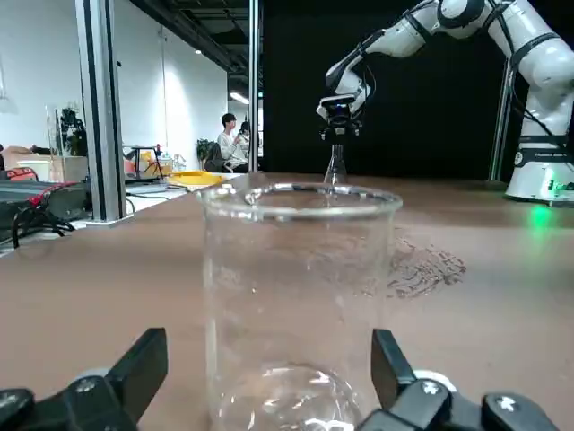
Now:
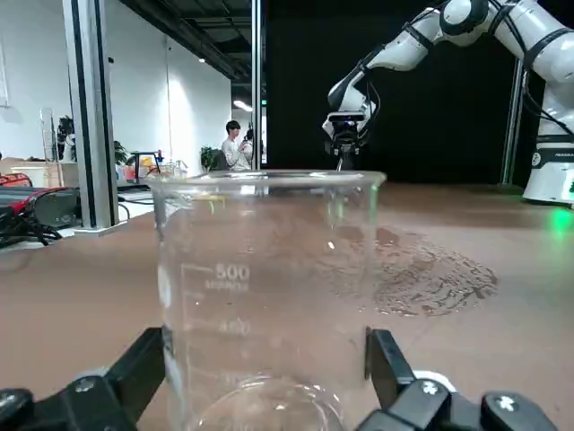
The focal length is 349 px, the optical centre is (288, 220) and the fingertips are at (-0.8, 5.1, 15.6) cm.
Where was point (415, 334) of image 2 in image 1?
[389, 313]
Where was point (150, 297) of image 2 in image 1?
[163, 287]
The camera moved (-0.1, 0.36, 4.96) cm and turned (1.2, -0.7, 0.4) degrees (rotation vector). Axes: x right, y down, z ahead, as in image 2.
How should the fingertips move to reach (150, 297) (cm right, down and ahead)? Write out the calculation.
Match in image 1: (163, 287)
Lens distortion: small
With the camera's turn undone = (163, 287) rotated by (-1.2, 0.7, -0.4) degrees = (168, 295)
Parallax in x = 168 - 150 = 18 px
Pixels from centre = 168 - 288 = -120 px
Depth = (focal length * move right - pixels from centre * move ahead) / parallax = (349 * (-0.1) - (-120) * 4.96) / 18 = (-34.9 - (-595.2)) / 18 = 560.3 / 18 = 31.1 cm
Right of the camera = (x - centre x) * depth / focal length = (150 - 288) * 31.1 / 349 = -12.3 cm
Down from the camera = (y - centre y) * depth / focal length = (297 - 220) * 31.1 / 349 = 6.9 cm
Offset = (right, down, depth) - fingertips = (-12.3, 6.9, 31.1) - (-0.8, 5.1, 15.6) = (-11.5, 1.8, 15.5) cm
Between the fingers? no
